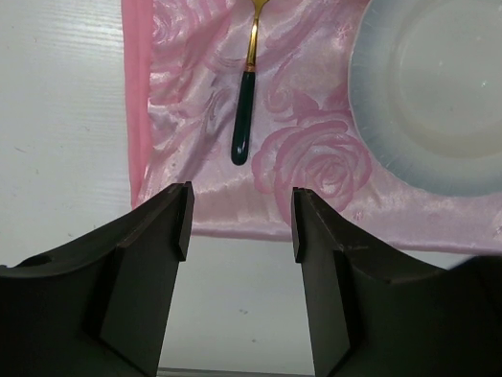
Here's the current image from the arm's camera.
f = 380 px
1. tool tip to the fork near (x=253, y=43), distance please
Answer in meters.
Roughly 0.182m
